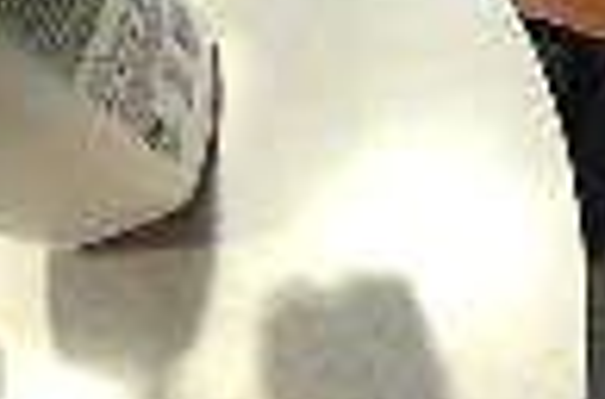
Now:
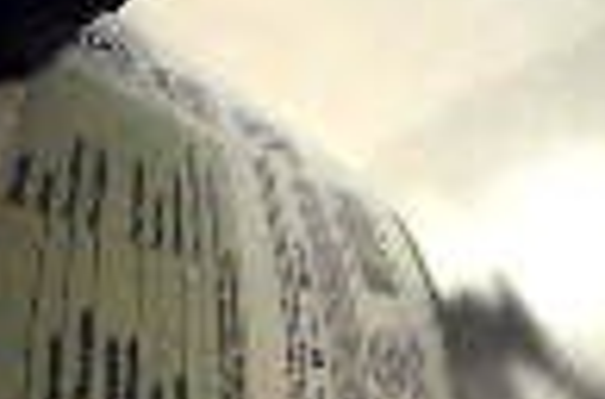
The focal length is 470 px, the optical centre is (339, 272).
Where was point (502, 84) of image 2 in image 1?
out of view
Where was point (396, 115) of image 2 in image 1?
out of view
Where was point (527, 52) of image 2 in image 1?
out of view
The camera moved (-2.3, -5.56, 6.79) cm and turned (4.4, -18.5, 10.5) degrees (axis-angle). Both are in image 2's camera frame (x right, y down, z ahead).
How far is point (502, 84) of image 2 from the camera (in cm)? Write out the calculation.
Match in image 1: out of view, so can't triangulate
Depth by eye ≈ 11.0 cm
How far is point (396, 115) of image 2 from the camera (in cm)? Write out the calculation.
Match in image 1: out of view, so can't triangulate
Depth by eye ≈ 12.9 cm
